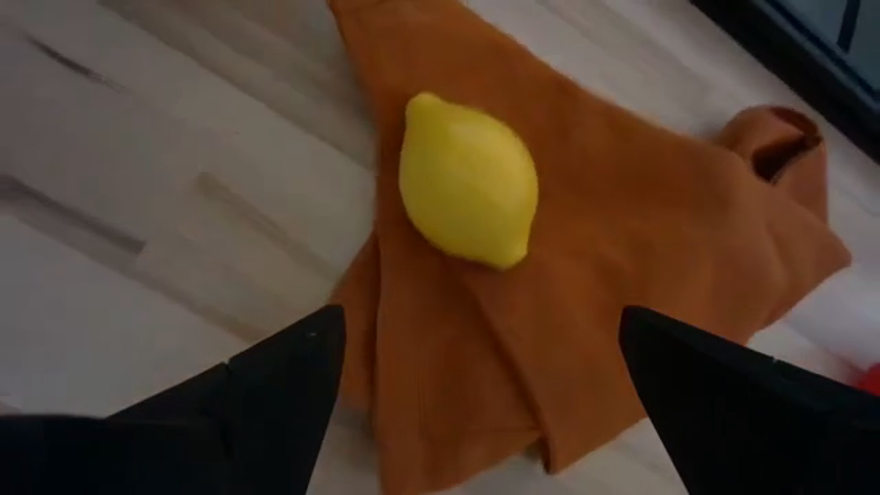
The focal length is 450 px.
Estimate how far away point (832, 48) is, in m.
0.246
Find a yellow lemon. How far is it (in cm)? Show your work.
Position in the image: (468, 179)
Opposite edges: (450, 254), (481, 112)
Apparent size = sqrt((481 - 450)^2 + (254 - 112)^2) = 145 px
Actual size ≈ 4.6 cm
Depth = focal length * actual size / apparent size = 450 * 4.6 / 145 = 14.3 cm
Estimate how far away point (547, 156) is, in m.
0.165
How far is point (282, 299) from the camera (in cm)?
14.8
